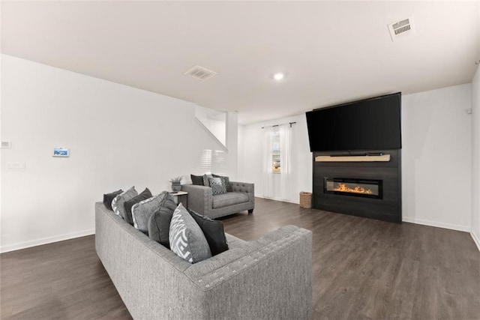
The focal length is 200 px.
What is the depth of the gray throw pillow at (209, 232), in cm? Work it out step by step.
Opposite edges: (190, 209), (215, 255)
Actual size ≈ 31.6 cm
Size in the image = √((215 − 190)² + (255 − 209)²) = 52 px
Distance = focal length × actual size / size in the image = 200 × 31.6 / 52 = 121.5 cm
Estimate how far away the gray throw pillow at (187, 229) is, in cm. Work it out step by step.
Opposite edges: (178, 203), (206, 259)
Actual size ≈ 32.8 cm
Size in the image = √((206 − 178)² + (259 − 203)²) = 63 px
Distance = focal length × actual size / size in the image = 200 × 32.8 / 63 = 104.1 cm
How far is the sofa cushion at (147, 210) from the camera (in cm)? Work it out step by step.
Opposite edges: (165, 191), (142, 232)
Actual size ≈ 35.9 cm
Size in the image = √((165 − 142)² + (232 − 191)²) = 47 px
Distance = focal length × actual size / size in the image = 200 × 35.9 / 47 = 152.8 cm
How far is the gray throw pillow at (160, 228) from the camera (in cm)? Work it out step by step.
Opposite edges: (166, 207), (162, 245)
Actual size ≈ 24.0 cm
Size in the image = √((166 − 162)² + (245 − 207)²) = 38 px
Distance = focal length × actual size / size in the image = 200 × 24.0 / 38 = 126.3 cm
